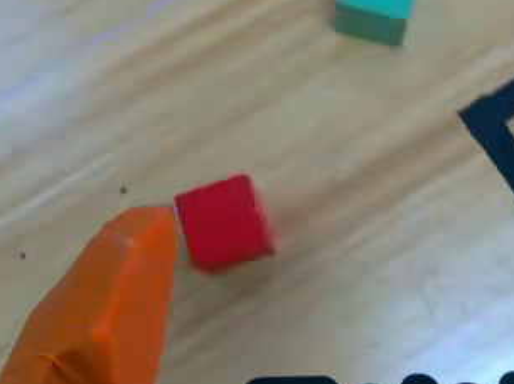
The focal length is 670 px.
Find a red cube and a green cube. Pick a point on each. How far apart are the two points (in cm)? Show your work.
Red cube: pixel (221, 214), depth ≈ 33.7 cm
Green cube: pixel (374, 4), depth ≈ 35.9 cm
Offset across the image ≈ 13.8 cm
Depth offset = 35.9 - 33.7 = 2.2 cm
Total distance = sqrt(offset across the image^2 + depth offset^2) = sqrt(13.8^2 + 2.2^2) = 14.0 cm
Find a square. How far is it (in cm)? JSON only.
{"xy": [487, 117], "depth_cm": 38.8}
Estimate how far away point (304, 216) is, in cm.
37.8
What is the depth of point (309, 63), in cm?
39.6
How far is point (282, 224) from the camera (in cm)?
37.7
